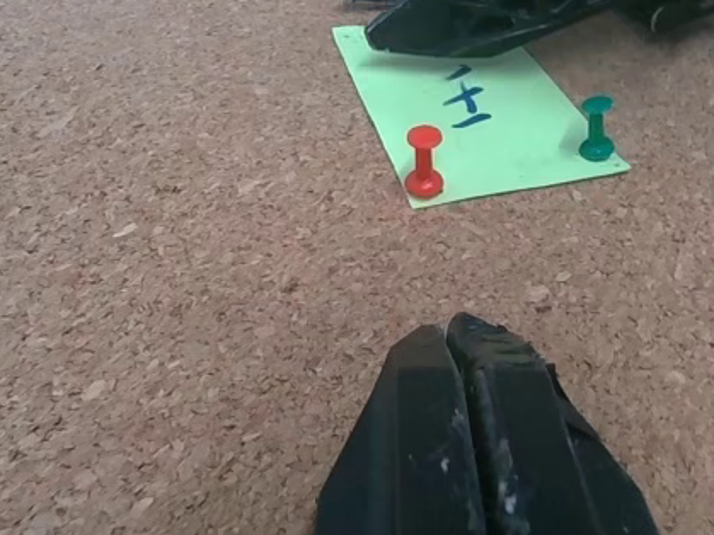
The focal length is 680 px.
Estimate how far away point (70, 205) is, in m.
0.133
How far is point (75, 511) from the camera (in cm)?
9.2
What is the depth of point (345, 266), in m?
0.125
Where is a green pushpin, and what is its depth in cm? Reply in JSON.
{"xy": [597, 130], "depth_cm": 14.7}
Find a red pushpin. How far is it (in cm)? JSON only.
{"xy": [423, 157], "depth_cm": 13.2}
